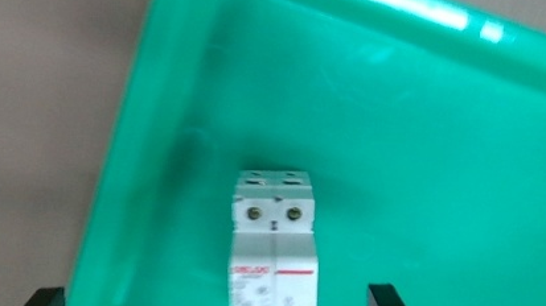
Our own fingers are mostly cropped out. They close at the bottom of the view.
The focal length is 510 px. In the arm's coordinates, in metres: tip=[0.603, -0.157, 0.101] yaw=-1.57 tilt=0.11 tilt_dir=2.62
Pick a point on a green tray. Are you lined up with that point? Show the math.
Green tray: at (221, 28)
Going straight down, the gripper lands at: (232, 212)
Gap right in the image ≈ -0.008 m
Gap up in the image ≈ 0.078 m
Image right, in the arm's axes = (cos(yaw), sin(yaw)) = (cos(-1.57), sin(-1.57)) = (0.001, -1.000)
Image up, in the arm's axes = (-sin(yaw), cos(yaw)) = (1.000, 0.001)
Move = gap right × image right + gap up × image up = -0.008 × (0.001, -1.000) + 0.078 × (1.000, 0.001) = (0.078, 0.008) m
Target = tip + move = (0.603, -0.157) + (0.078, 0.008) = (0.681, -0.149) m
Length of the move = √(0.078² + 0.008²) = 0.078 m
Lined up (within 0.02 m)? 0.078 ≥ 0.02, so no
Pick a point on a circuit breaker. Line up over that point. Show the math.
Circuit breaker: at (271, 267)
Going straight down, the gripper lands at: (232, 212)
Gap right in the image ≈ 0.017 m
Gap up in the image ≈ -0.015 m
Image right, in the arm's axes = (cos(yaw), sin(yaw)) = (cos(-1.57), sin(-1.57)) = (0.001, -1.000)
Image up, in the arm's axes = (-sin(yaw), cos(yaw)) = (1.000, 0.001)
Move = gap right × image right + gap up × image up = 0.017 × (0.001, -1.000) + (-0.015) × (1.000, 0.001) = (-0.015, -0.017) m
Target = tip + move = (0.603, -0.157) + (-0.015, -0.017) = (0.588, -0.174) m
Length of the move = √((-0.015)² + (-0.017)²) = 0.023 m
Already lined up (within 0.02 m)? 0.023 ≥ 0.02, so no
